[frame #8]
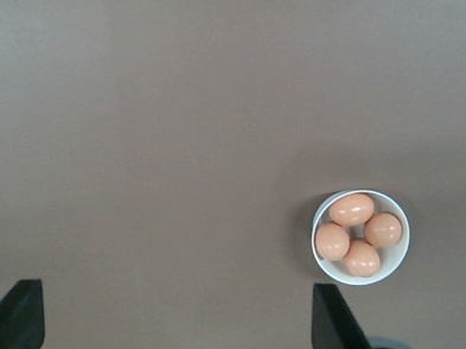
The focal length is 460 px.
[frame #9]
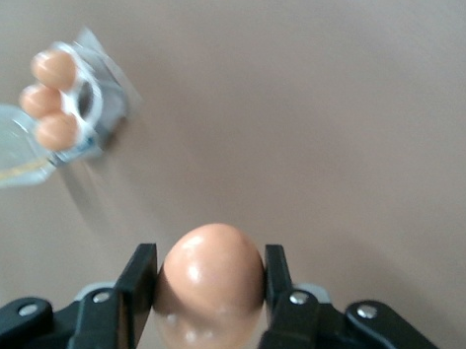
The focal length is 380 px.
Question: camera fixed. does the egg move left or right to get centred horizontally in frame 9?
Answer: Right.

